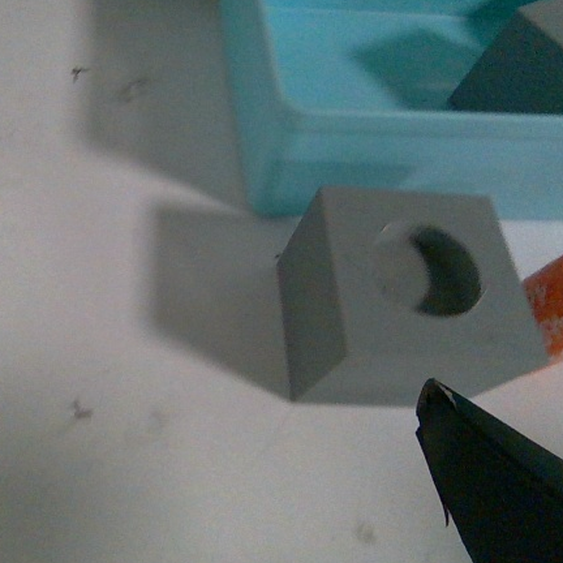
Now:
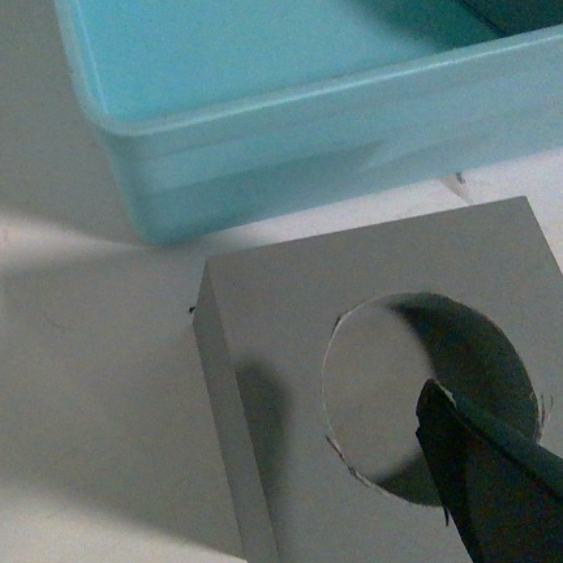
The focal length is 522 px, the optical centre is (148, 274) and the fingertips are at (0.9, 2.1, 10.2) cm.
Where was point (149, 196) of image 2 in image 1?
[284, 161]
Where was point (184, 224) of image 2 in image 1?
[288, 196]
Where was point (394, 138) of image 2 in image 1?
[423, 167]
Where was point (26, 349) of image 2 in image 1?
[170, 255]
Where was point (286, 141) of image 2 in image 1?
[369, 146]
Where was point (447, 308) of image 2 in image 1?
[440, 240]
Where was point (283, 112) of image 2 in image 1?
[376, 123]
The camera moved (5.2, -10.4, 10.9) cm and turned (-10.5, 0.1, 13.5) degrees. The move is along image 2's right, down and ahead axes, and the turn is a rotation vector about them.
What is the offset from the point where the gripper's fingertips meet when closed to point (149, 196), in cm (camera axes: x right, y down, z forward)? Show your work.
Match in image 1: (284, 161)
Lens distortion: small
With the camera's turn undone = (284, 161) rotated by (10.5, -0.1, -13.5) degrees = (248, 25)
Parallax in y = 25 - 196 = -171 px
Pixels from centre = 25 - 274 = -249 px
Depth = (focal length * move down - pixels from centre * move ahead) / parallax = (522 * (-10.4) - (-249) * 10.9) / (-171) = (-5428.8 - (-2714.1)) / (-171) = -2714.7 / (-171) = 15.9 cm
Right of the camera = (x - centre x) * depth / focal length = (149 - 148) * 15.9 / 522 = 0.0 cm
Down from the camera = (y - centre y) * depth / focal length = (196 - 274) * 15.9 / 522 = -2.4 cm
Offset = (right, down, depth) - fingertips = (0.0, -2.4, 15.9) - (0.9, 2.1, 10.2) = (-0.9, -4.5, 5.7) cm
Would the fingertips close on that exact spot? no
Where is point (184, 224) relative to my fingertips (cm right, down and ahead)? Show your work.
Match in image 1: (288, 196)
Lens distortion: small
With the camera's turn undone = (288, 196) rotated by (10.5, -0.1, -13.5) degrees = (259, 62)
Parallax in y = 62 - 224 = -162 px
Pixels from centre = 62 - 274 = -212 px
Depth = (focal length * move down - pixels from centre * move ahead) / parallax = (522 * (-10.4) - (-212) * 10.9) / (-162) = (-5428.8 - (-2310.8)) / (-162) = -3118 / (-162) = 19.2 cm
Right of the camera = (x - centre x) * depth / focal length = (184 - 148) * 19.2 / 522 = 1.3 cm
Down from the camera = (y - centre y) * depth / focal length = (224 - 274) * 19.2 / 522 = -1.8 cm
Offset = (right, down, depth) - fingertips = (1.3, -1.8, 19.2) - (0.9, 2.1, 10.2) = (0.4, -3.9, 9.0) cm
Would the fingertips close on that exact spot? no
